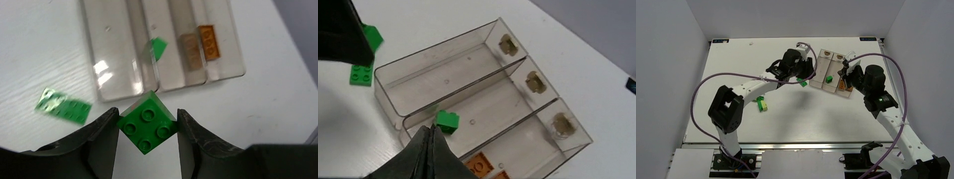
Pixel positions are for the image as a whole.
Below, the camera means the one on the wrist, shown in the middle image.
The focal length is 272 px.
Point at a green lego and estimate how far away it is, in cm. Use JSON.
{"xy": [447, 120], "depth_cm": 38.0}
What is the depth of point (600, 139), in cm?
47.1
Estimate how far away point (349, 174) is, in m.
0.353
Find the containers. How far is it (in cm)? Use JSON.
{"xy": [483, 98], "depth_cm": 44.7}
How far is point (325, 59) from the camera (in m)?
0.216
